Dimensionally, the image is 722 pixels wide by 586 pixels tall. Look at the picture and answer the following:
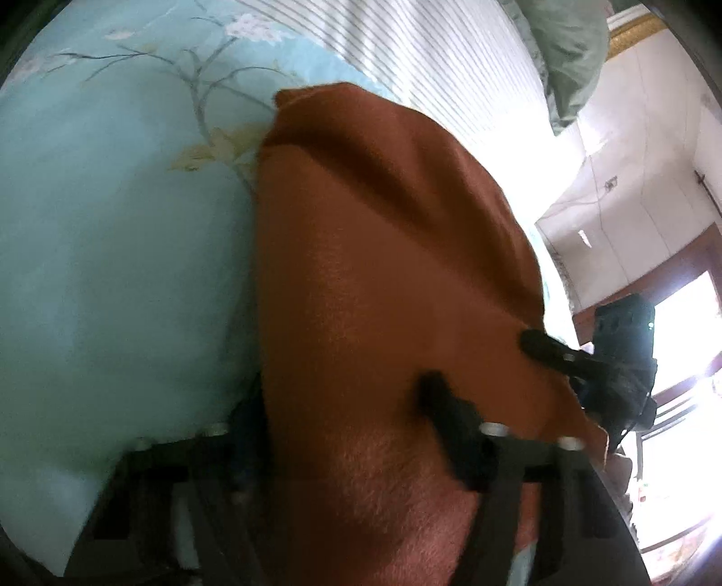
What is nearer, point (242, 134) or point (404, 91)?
point (242, 134)

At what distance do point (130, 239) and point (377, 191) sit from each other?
0.12 m

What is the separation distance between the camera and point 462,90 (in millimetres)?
269

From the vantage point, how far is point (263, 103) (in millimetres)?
128

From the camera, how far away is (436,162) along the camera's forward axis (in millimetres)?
154

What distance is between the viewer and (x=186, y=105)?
0.307 ft

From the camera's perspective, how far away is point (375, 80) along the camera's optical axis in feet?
0.78

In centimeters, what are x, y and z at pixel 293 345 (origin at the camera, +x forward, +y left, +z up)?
(8.7, 2.0, -1.4)

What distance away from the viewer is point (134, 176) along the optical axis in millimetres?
75

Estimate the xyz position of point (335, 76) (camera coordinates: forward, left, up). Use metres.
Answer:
(0.189, 0.018, 0.202)

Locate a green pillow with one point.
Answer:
[569, 59]

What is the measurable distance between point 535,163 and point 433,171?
0.49 m

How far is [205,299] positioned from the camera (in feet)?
0.29

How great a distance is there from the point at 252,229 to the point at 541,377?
0.647 feet

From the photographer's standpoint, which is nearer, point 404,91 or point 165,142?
point 165,142

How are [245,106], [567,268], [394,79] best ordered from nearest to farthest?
[245,106] < [394,79] < [567,268]

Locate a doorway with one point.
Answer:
(677, 361)

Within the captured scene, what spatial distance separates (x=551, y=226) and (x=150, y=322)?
5.013 ft

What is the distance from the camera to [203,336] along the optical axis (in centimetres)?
8.4
